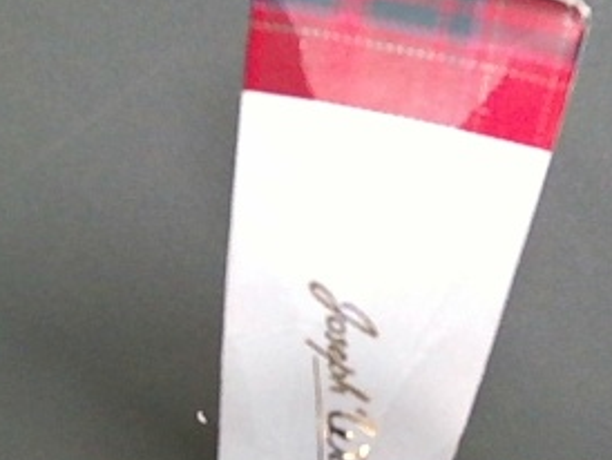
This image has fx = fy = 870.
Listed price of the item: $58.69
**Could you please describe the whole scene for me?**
A mostly white box with a red, tartan-patterned band at its top end is seen against a plain grey surface. Handwriting-style lettering starting with "Joseph" runs along the white part, and the box continues past the bottom of the photo.

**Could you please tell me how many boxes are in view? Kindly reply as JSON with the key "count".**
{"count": 1}

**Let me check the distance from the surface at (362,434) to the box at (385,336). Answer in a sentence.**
The Euclidean distance from the surface at (362,434) to the box at (385,336) measures 1.4 centimeters.

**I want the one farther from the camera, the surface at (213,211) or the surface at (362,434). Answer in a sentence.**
Comparing how far the surface at (213,211) and the surface at (362,434) are from the camera, the farther is the surface at (213,211).

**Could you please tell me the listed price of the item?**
$58.69

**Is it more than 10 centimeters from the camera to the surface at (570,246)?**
Yes.

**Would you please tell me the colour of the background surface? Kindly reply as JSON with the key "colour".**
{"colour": "grey"}

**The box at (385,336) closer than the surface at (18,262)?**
Yes.

